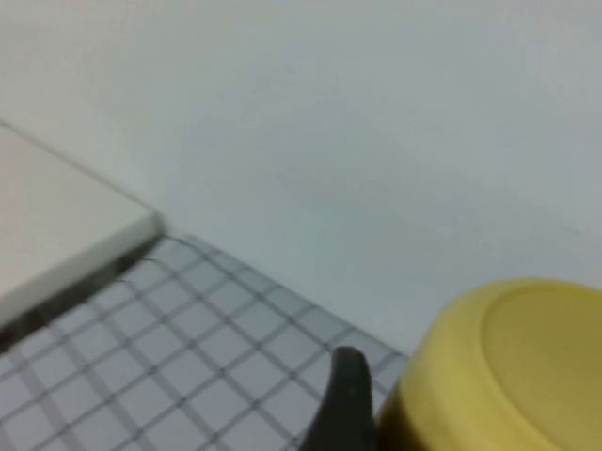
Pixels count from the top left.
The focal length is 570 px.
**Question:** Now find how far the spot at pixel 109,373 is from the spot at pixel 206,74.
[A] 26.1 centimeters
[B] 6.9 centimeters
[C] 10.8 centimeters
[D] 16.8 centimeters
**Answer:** [A]

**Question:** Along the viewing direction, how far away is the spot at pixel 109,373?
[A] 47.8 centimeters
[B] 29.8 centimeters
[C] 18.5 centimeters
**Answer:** [A]

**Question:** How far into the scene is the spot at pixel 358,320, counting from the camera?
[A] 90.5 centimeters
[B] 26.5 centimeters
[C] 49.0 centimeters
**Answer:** [C]

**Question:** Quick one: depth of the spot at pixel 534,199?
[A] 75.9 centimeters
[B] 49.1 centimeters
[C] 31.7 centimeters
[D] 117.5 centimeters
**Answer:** [C]

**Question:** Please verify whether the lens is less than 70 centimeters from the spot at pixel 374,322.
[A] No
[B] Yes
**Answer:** [B]

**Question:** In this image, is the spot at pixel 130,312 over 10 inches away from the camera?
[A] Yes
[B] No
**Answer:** [A]

